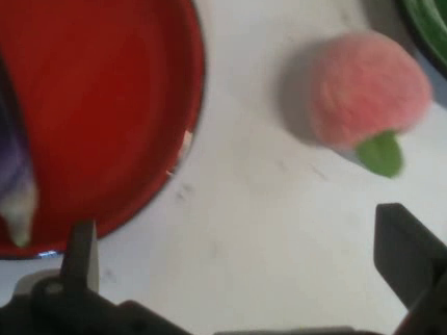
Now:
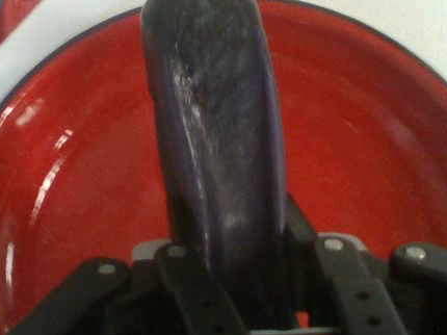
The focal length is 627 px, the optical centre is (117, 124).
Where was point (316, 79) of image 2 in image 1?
out of view
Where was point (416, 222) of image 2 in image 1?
[145, 30]
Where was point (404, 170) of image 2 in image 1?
out of view
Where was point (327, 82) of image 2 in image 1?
out of view
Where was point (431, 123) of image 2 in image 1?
out of view
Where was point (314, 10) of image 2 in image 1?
out of view
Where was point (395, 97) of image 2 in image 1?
out of view
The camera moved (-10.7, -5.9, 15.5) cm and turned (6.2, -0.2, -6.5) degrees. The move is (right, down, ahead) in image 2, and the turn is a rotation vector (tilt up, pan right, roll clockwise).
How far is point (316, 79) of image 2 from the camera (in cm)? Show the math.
Match in image 1: out of view, so can't triangulate
Estimated depth ≈ 29.4 cm
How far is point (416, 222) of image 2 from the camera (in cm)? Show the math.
Match in image 1: (145, 30)
Lens distortion: small
Without the rotation = (145, 30) rotated by (-6.2, 0.2, 6.5) degrees = (153, 102)
Shift in x = 153 − 416 = -263 px
Pixels from centre = 153 − 117 = 36 px
Depth = (focal length × move right − pixels from centre × move ahead) ÷ shift = (627 × (-10.7) − 36 × 15.5) ÷ (-263) = (-6708.9 − 558) ÷ (-263) = -7266.9 ÷ (-263) = 27.6 cm
